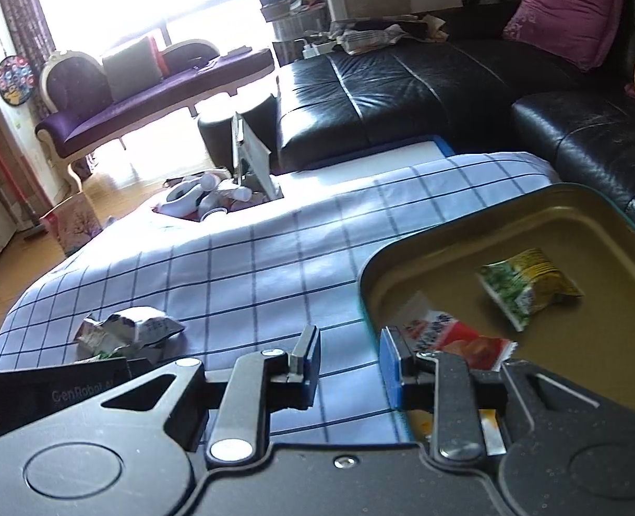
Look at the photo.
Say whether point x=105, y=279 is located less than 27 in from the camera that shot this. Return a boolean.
True
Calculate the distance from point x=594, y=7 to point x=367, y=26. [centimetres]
96.7 cm
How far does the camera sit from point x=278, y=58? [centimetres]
The camera is 215.4 cm from point x=278, y=58.
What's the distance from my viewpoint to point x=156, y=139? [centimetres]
It's roughly 256.5 cm from the lens.
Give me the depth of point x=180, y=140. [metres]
2.460 m.
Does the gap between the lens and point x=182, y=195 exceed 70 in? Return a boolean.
False
